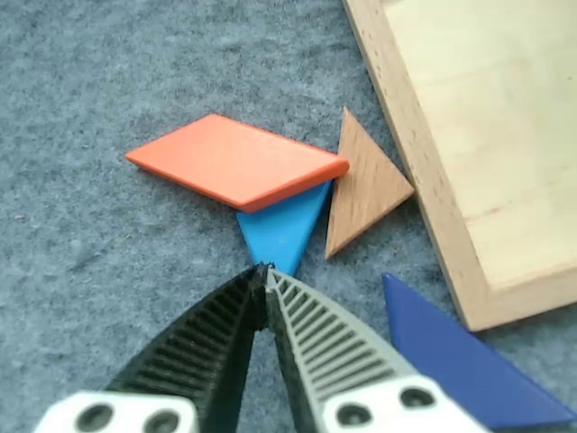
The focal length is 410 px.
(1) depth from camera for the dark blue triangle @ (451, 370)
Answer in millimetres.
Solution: The dark blue triangle @ (451, 370) sits about 112 millimetres away.
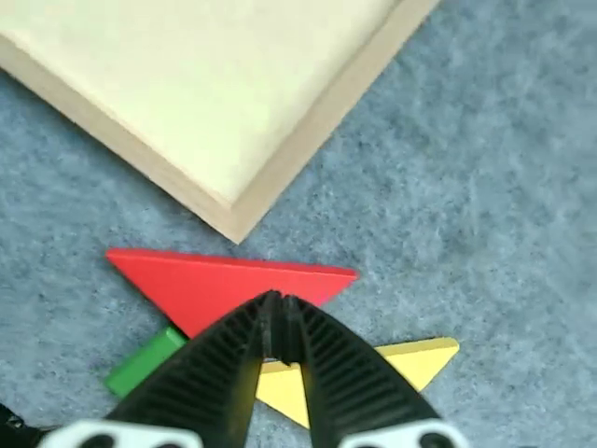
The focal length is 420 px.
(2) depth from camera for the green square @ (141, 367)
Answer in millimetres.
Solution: The green square @ (141, 367) sits about 170 millimetres away.
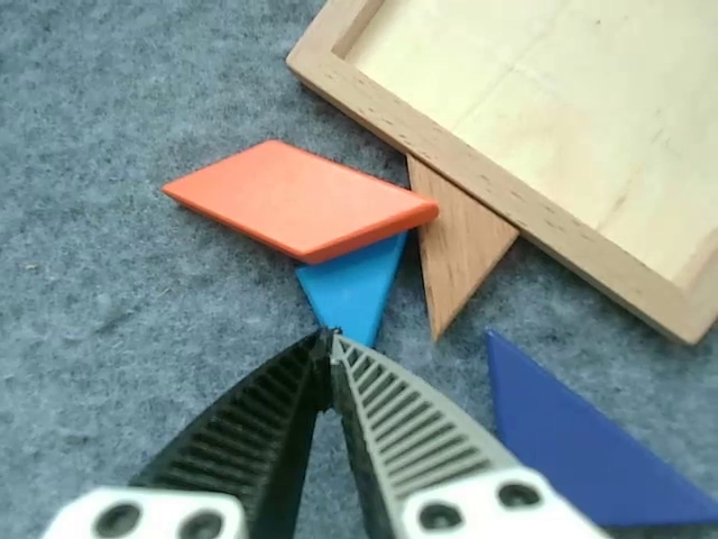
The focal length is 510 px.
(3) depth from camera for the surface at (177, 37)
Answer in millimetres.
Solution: The surface at (177, 37) sits about 146 millimetres away.
